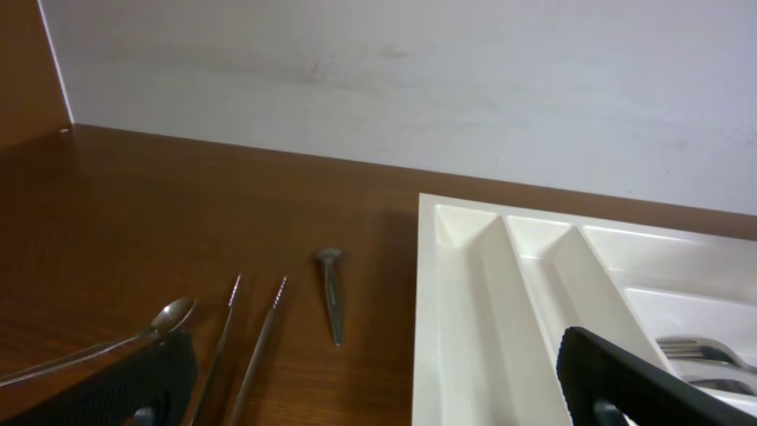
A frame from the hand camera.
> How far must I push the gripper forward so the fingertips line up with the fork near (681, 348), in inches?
6.9
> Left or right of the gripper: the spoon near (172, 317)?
left
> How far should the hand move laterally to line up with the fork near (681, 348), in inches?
10.4 right
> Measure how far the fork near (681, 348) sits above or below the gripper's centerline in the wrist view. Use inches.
7.0 down
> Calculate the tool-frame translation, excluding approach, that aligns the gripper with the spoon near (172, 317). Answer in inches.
6.5 left, 5.3 down
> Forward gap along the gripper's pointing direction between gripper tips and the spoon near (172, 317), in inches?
6.5
